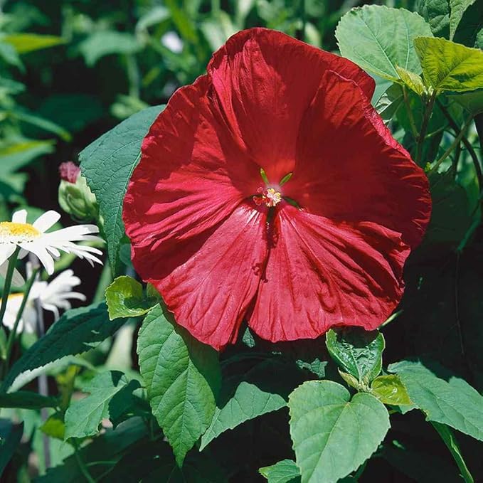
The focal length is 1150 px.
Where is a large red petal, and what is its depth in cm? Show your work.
Location: (186, 174)
Edges: (143, 275), (208, 80)
Size in the image = √((208 − 143)² + (275 − 80)²) = 206 px
Actual size ≈ 14.4 cm
Distance from the camera = focal length × actual size ÷ size in the image = 1150 × 14.4 ÷ 206 = 80.4 cm
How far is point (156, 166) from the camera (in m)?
0.79
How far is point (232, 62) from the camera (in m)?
0.80
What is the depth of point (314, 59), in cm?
78.0
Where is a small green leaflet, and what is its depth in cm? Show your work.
Location: (177, 379)
Edges: (158, 305), (193, 444)
Size in the image = √((193 − 158)² + (444 − 305)²) = 143 px
Actual size ≈ 9.8 cm
Distance from the camera = focal length × actual size ÷ size in the image = 1150 × 9.8 ÷ 143 = 78.8 cm
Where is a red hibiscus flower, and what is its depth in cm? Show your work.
Location: (274, 196)
Edges: (269, 31), (280, 338)
Size in the image = √((280 − 269)² + (338 − 31)²) = 307 px
Actual size ≈ 21.5 cm
Distance from the camera = focal length × actual size ÷ size in the image = 1150 × 21.5 ÷ 307 = 80.5 cm
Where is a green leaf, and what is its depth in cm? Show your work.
Location: (116, 171)
Edges: (113, 271), (127, 119)
Size in the image = √((127 − 113)² + (271 − 119)²) = 153 px
Actual size ≈ 11.3 cm
Distance from the camera = focal length × actual size ÷ size in the image = 1150 × 11.3 ÷ 153 = 84.9 cm
